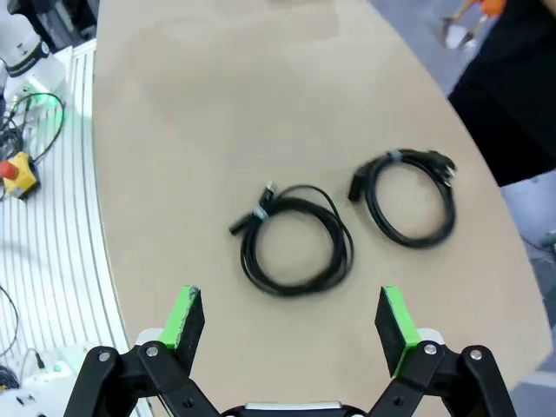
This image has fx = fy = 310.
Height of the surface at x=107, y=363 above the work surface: 29.8cm
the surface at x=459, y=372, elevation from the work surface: 29.6cm
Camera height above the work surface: 39.0cm
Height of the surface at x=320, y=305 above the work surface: 0.0cm
